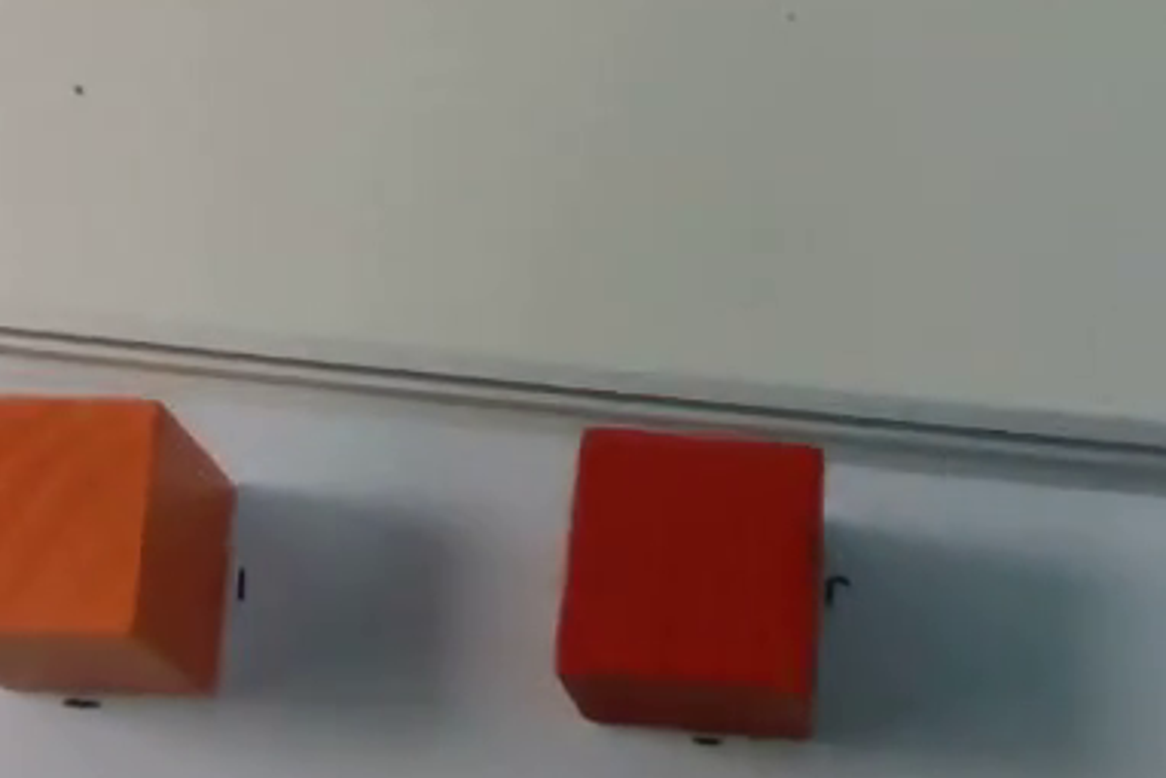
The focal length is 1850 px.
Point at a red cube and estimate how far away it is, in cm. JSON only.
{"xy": [694, 581], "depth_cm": 34.8}
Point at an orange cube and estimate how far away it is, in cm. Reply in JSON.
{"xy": [53, 550], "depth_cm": 36.4}
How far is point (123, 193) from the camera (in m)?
0.45
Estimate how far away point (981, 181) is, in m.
0.43
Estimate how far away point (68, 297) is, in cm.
44.4
